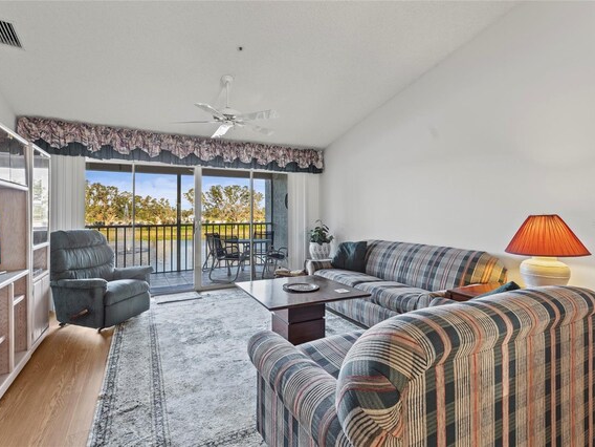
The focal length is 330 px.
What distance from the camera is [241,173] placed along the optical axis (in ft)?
18.1

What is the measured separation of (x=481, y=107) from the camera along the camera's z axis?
3.27 metres

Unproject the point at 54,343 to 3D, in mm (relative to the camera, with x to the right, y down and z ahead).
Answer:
(-2234, 1104, 2979)

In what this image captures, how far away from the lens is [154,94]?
362cm

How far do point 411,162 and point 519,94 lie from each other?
4.28 feet

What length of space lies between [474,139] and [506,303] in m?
2.80

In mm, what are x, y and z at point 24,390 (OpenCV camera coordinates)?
(-1835, 1123, 2173)

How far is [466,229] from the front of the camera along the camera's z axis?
11.2ft

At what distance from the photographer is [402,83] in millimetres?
3988

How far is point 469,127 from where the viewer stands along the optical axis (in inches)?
133

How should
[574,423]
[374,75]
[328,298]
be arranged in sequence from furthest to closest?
[374,75] → [328,298] → [574,423]

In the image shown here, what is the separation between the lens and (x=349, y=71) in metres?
3.63

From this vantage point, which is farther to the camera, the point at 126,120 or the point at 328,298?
the point at 126,120

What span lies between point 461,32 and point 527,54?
647 millimetres

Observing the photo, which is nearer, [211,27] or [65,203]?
[211,27]

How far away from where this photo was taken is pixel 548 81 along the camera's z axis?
2.74 meters

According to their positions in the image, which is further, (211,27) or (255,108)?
(255,108)

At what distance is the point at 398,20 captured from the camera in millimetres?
2927

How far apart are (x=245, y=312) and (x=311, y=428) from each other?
2.98 m

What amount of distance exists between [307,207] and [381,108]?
2.07m

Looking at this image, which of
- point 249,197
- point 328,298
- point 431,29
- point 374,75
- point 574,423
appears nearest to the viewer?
point 574,423

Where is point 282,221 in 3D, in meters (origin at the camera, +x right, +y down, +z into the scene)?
(-0.28, -0.03, 5.85)

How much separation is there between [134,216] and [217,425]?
3.71 m
